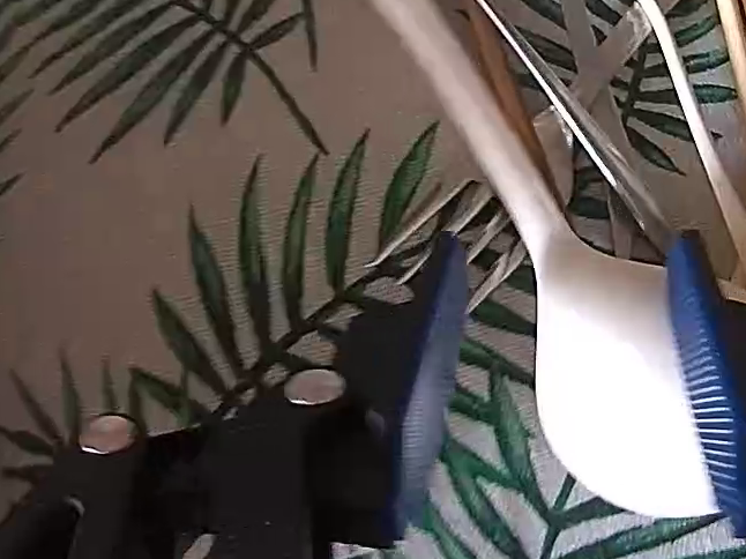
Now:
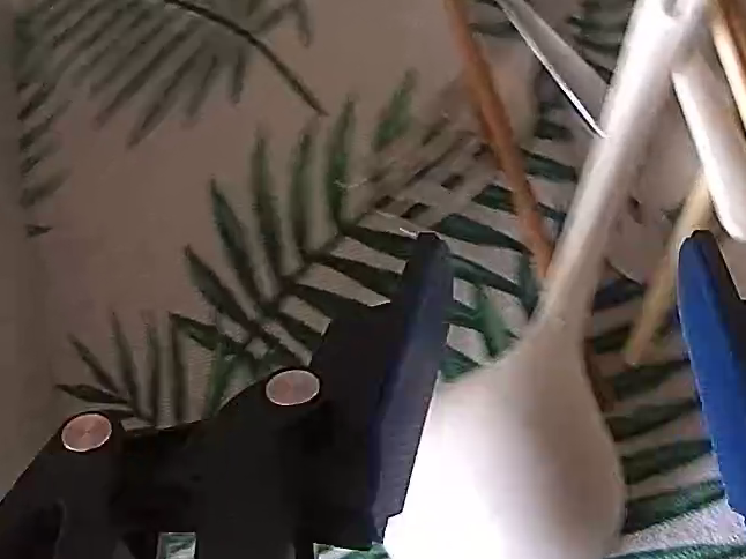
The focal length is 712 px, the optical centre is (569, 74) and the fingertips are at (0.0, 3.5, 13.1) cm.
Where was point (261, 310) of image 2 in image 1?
[239, 376]
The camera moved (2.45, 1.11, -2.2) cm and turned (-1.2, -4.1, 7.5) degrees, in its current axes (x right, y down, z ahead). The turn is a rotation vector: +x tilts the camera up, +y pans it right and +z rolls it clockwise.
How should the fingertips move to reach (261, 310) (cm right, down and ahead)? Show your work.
Match in image 1: (239, 376)
Lens distortion: large, but it has little effect on this depth
With the camera's turn undone = (239, 376) rotated by (1.2, 4.1, -7.5) degrees = (341, 386)
Parallax in x = 341 − 261 = 80 px
Pixels from centre = 341 − 569 = -228 px
Depth = (focal length × move right − pixels from centre × move ahead) / parallax = (712 × 2.45 − (-228) × (-2.2)) / 80 = (1744.4 − 501.6) / 80 = 1242.8 / 80 = 15.5 cm
Right of the camera ≈ -7.5 cm
Down from the camera ≈ 5.7 cm
From the fingertips = (right, down, depth) − fingertips = (-7.5, 5.7, 15.5) − (0.0, 3.5, 13.1) = (-7.5, 2.2, 2.4) cm
Is that point where the fingertips would close? no
